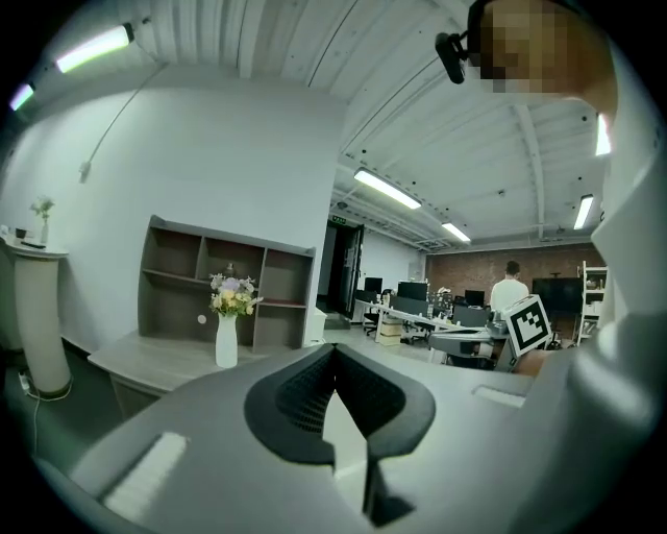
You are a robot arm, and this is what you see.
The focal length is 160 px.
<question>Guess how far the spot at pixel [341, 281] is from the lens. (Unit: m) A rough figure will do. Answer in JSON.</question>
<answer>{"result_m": 3.98}</answer>
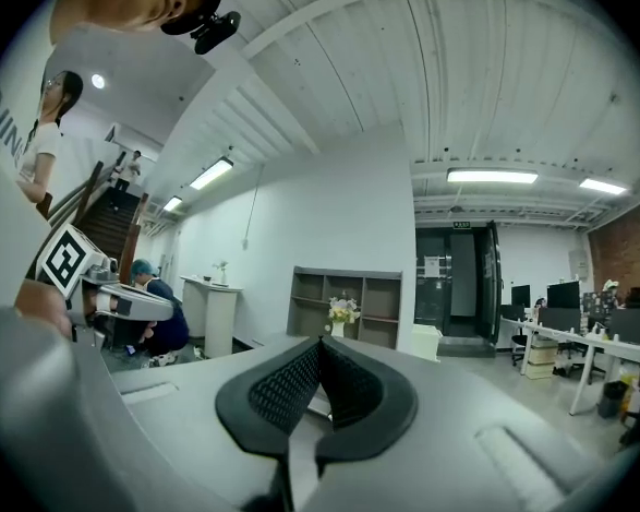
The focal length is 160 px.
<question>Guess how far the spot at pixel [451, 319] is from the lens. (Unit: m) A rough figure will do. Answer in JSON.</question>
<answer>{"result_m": 2.83}</answer>
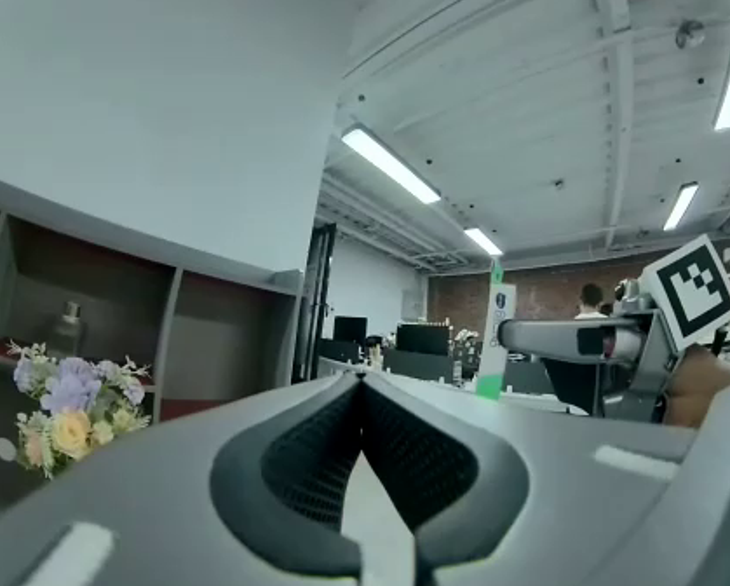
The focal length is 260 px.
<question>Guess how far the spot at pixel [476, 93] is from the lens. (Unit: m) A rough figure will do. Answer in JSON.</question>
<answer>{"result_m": 1.47}</answer>
